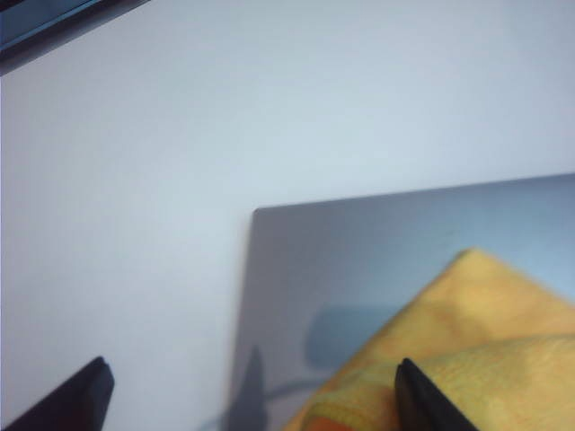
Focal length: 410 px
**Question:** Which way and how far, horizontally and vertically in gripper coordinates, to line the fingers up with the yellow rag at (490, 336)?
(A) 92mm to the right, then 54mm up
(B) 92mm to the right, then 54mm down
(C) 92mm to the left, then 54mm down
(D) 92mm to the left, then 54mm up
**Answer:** (B)

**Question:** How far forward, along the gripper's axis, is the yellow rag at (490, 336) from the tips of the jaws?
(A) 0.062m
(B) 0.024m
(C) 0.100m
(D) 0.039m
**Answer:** (A)

